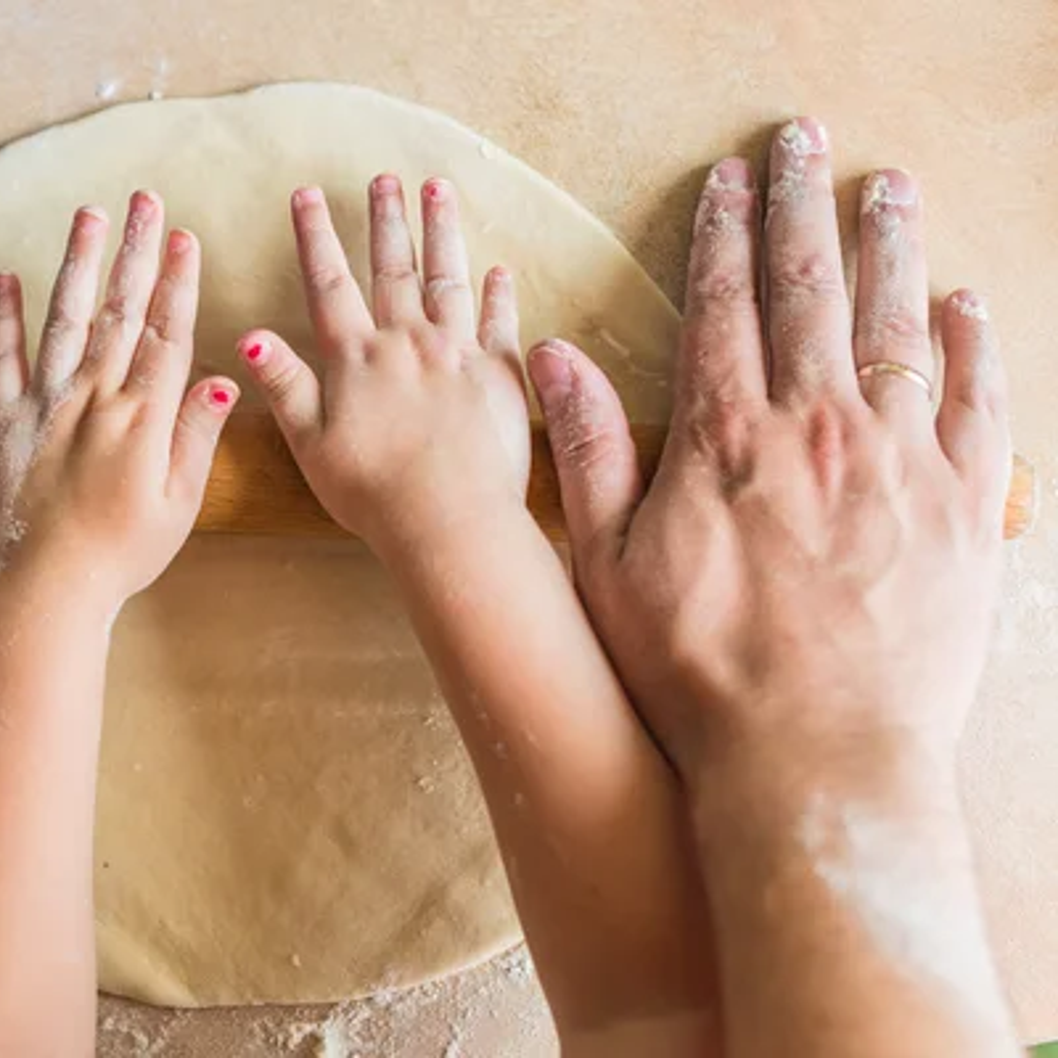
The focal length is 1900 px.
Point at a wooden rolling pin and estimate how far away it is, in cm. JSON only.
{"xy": [292, 501], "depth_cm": 54.6}
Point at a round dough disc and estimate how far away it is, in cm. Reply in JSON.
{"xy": [242, 633], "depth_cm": 56.9}
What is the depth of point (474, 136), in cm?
59.2
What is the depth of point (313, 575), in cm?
56.9
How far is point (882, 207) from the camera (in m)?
0.583
